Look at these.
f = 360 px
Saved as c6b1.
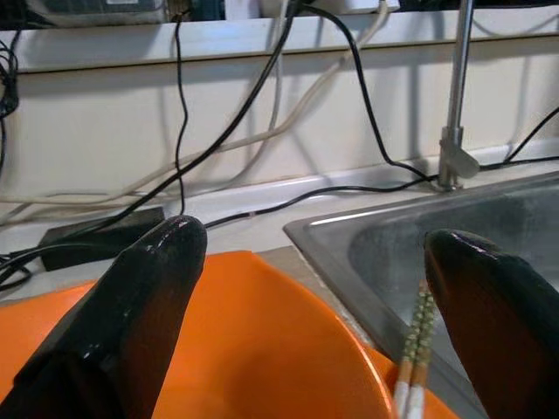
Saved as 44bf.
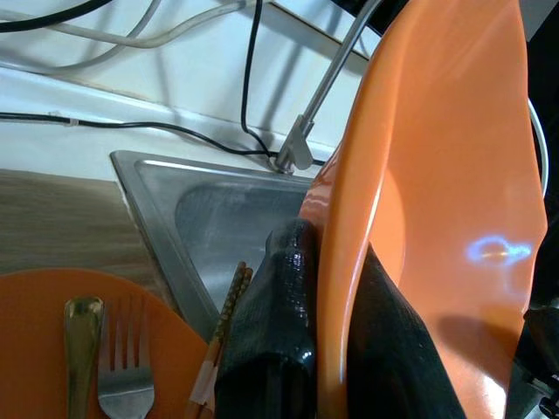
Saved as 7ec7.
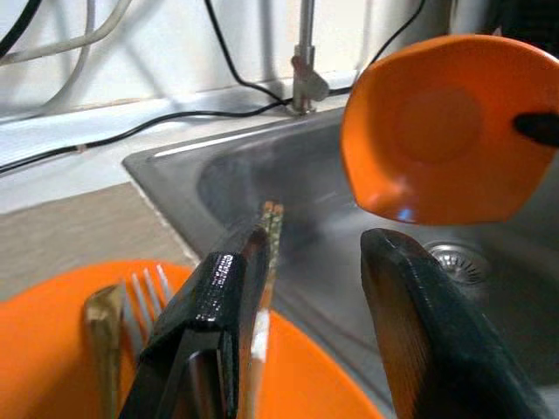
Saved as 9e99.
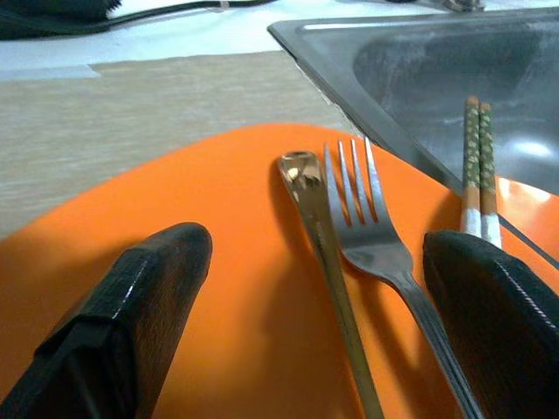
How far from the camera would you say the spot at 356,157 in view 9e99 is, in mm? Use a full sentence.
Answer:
The range from the camera to the spot at 356,157 in view 9e99 is 156 mm.
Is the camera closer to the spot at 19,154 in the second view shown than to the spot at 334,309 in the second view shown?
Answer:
No.
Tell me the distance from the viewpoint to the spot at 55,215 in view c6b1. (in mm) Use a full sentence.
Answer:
The spot at 55,215 in view c6b1 has a depth from the camera of 418 mm.
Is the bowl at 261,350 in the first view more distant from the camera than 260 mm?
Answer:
No.
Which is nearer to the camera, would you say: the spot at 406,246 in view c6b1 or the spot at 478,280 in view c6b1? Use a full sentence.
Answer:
The spot at 406,246 in view c6b1 and the spot at 478,280 in view c6b1 differ in depth, and the closer of them is the spot at 478,280 in view c6b1.
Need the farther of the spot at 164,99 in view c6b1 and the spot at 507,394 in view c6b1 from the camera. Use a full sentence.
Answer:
Checking the spot at 164,99 in view c6b1 against the spot at 507,394 in view c6b1, the farther from the camera turns out to be the spot at 164,99 in view c6b1.
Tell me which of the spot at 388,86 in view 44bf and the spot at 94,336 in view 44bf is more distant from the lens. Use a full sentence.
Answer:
Of the two, the spot at 388,86 in view 44bf and the spot at 94,336 in view 44bf, the farther is the spot at 94,336 in view 44bf.
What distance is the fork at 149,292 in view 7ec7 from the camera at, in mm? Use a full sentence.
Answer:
The fork at 149,292 in view 7ec7 sits 178 mm from the camera.
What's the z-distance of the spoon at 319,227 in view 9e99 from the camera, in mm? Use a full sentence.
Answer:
The range from the camera to the spoon at 319,227 in view 9e99 is 136 mm.
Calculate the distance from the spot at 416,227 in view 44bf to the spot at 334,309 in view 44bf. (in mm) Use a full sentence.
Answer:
In the real scene, the spot at 416,227 in view 44bf and the spot at 334,309 in view 44bf are separated by 150 mm, point to point.
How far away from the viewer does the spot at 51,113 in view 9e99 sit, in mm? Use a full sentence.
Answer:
Looking through the camera, the spot at 51,113 in view 9e99 is about 204 mm away.
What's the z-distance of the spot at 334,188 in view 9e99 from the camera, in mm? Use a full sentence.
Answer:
From where the picture was taken, the spot at 334,188 in view 9e99 is about 147 mm away.
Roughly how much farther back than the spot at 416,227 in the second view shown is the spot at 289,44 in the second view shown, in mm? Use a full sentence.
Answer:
The depth offset of the spot at 289,44 in the second view shown relative to the spot at 416,227 in the second view shown is 302 mm.
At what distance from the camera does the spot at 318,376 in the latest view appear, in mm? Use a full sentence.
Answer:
By my estimate, the spot at 318,376 in the latest view is 102 mm from the camera.
